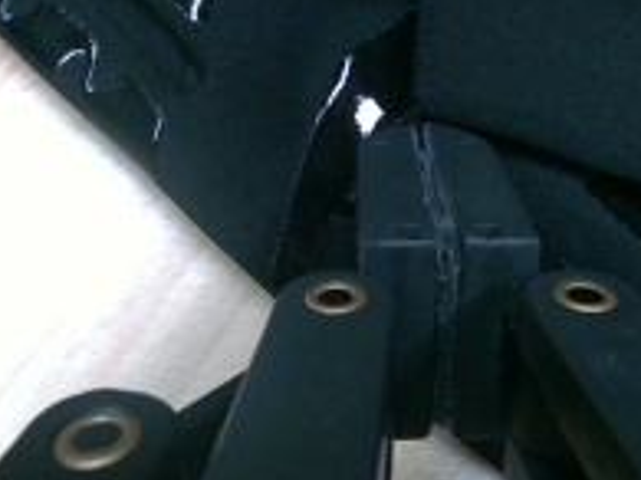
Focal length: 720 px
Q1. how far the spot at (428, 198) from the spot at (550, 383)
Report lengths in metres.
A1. 0.033 m

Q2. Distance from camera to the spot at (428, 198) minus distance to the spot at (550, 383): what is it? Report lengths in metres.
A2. 0.025 m

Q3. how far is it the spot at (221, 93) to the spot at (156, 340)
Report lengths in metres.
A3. 0.039 m

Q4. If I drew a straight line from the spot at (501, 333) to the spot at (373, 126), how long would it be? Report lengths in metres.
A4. 0.044 m

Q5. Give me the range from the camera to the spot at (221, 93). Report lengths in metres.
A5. 0.114 m

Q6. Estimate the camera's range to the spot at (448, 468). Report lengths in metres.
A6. 0.098 m

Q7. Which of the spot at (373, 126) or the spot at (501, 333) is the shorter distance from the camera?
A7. The spot at (501, 333)

